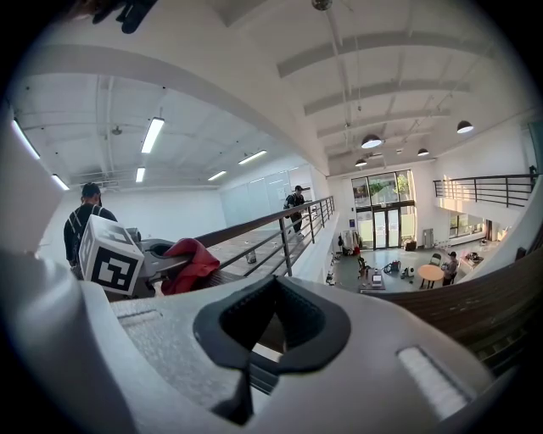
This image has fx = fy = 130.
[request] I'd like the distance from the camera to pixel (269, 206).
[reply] 216.2 in
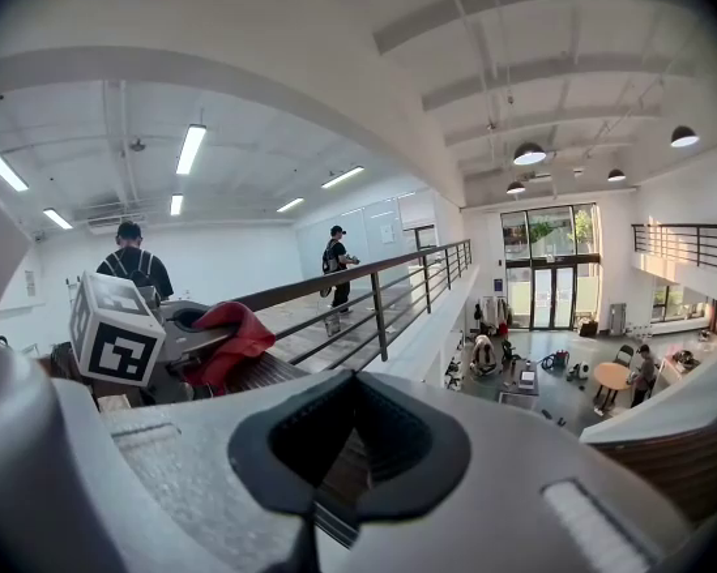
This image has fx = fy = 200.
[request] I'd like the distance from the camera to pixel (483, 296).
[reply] 258.3 in
